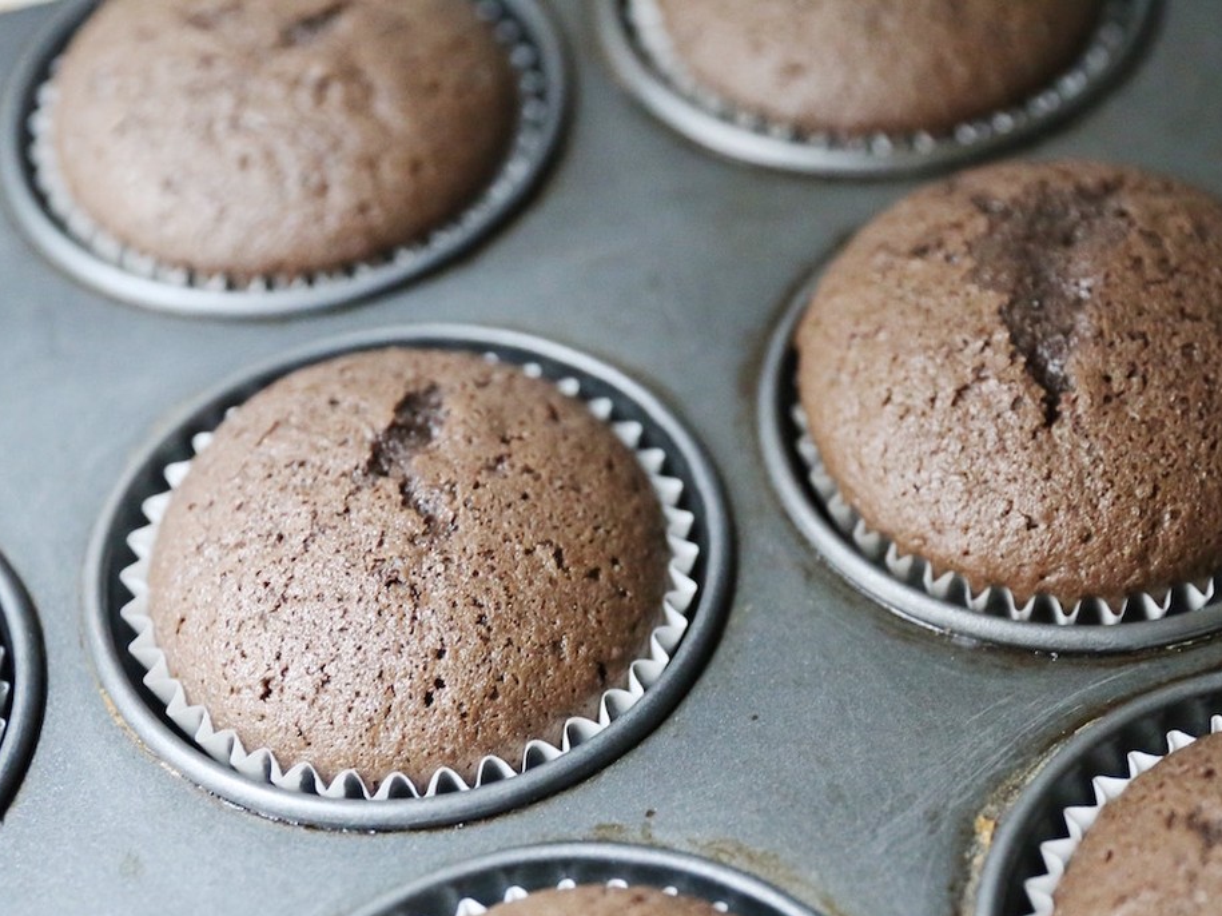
Give me the range from the camera to the muffin tin cup well at pixel column 453, row 783. In cm, please.
Answer: approx. 27.5 cm
How wide do my fingers need to spread to hold the muffin tin cup well at pixel column 453, row 783? In cm, please.
Answer: approx. 7.3 cm
